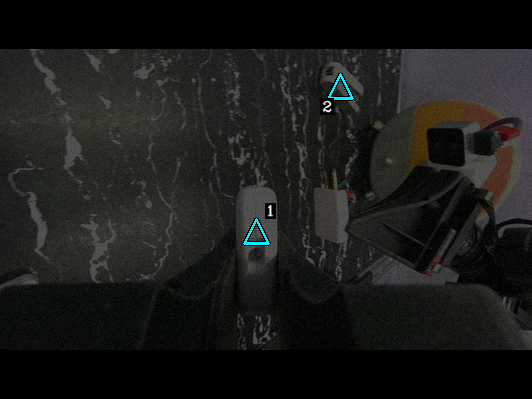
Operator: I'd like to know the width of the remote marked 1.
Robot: ~0.6 inches
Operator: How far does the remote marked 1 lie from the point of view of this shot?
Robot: ~4.3 inches
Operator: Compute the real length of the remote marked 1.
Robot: ~2.1 inches
